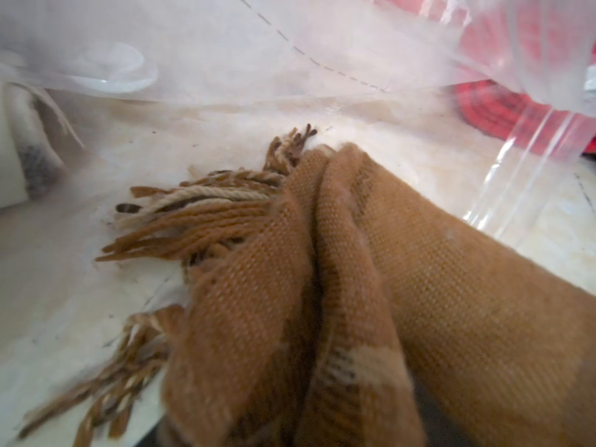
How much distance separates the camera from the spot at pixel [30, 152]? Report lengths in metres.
0.133 m.

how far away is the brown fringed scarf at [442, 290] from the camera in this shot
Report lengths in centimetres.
10.3 cm.

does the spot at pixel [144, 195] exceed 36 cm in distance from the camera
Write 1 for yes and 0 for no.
0

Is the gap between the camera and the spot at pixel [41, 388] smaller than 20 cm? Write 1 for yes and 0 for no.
1

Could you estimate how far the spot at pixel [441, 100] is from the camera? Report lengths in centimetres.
23.3 cm.

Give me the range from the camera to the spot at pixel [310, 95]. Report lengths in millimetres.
212 mm.

